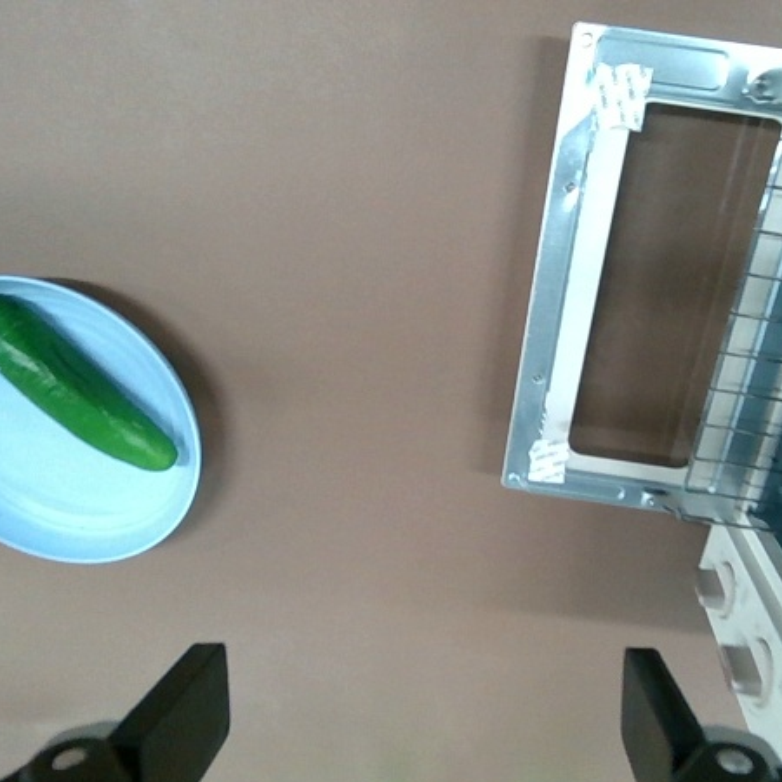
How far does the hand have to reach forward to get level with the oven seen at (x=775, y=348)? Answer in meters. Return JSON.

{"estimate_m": 0.277}

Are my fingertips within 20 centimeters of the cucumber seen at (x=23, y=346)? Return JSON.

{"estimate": false}

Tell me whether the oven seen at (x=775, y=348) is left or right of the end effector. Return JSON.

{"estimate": "right"}

